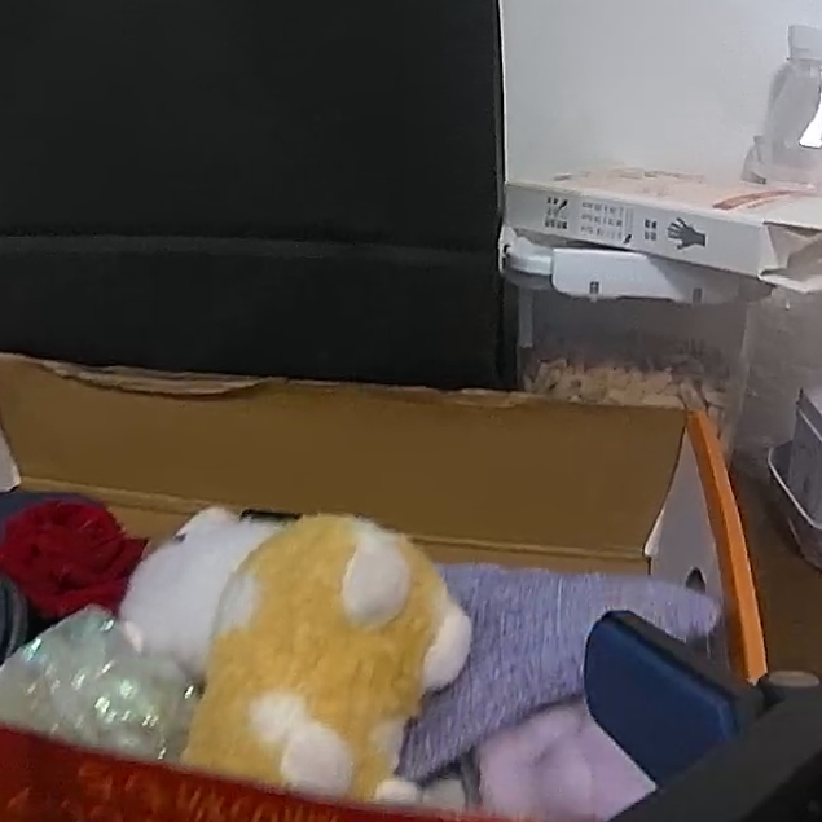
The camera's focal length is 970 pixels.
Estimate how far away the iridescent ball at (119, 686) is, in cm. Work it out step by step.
True size ≈ 4.9 cm
Opposite edges: (10, 657), (194, 706)
Apparent size = √((194 − 10)² + (706 − 657)²) = 190 px
Depth = focal length × true size ÷ apparent size = 970 × 4.9 ÷ 190 = 25.0 cm
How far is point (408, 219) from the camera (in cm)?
37.4
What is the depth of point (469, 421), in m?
0.377
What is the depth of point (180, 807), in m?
0.188
